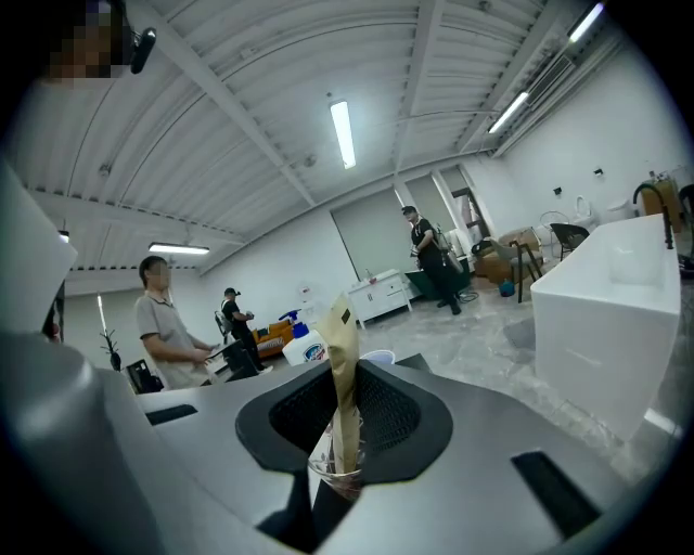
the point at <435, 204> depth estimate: 11 feet.
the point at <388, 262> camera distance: 11 feet.
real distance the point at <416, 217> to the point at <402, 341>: 6 feet.
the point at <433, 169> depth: 10 feet.
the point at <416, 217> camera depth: 8 feet.
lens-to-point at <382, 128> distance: 6 feet.
